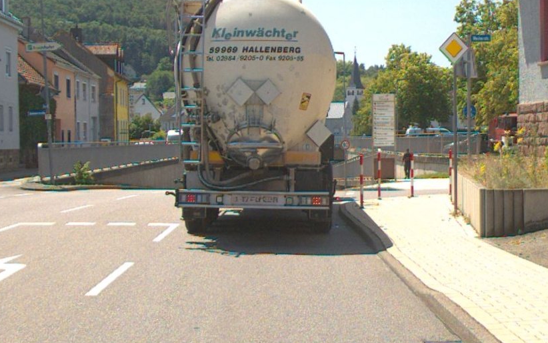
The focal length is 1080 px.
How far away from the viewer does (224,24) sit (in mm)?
16028

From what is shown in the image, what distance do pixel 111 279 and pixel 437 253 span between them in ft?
14.4

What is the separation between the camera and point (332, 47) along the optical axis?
641 inches

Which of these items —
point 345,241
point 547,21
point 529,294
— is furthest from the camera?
point 547,21

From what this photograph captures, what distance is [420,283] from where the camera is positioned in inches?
460

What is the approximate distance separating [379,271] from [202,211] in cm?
523

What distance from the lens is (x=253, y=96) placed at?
623 inches

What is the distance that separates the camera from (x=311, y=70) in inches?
633

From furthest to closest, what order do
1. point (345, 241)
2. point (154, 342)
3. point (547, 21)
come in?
point (547, 21), point (345, 241), point (154, 342)

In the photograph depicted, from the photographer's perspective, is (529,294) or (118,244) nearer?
(529,294)

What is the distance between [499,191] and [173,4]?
5.49 metres

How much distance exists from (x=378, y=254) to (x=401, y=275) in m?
2.53

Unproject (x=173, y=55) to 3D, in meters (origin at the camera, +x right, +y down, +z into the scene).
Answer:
(-1.50, -1.66, 16.20)

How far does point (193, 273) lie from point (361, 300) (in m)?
3.05

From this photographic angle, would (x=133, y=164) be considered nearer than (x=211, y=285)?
No

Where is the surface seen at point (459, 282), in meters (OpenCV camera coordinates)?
(1.95, 1.12, 11.29)

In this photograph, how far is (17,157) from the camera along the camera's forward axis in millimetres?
61396

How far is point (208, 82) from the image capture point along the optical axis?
52.6 feet

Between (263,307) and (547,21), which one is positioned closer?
(263,307)

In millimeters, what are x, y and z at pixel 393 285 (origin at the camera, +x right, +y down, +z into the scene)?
(1305, 1196, 11792)

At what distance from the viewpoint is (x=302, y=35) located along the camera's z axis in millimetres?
16004

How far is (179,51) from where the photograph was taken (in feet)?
52.9

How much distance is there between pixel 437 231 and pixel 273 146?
3.06 metres
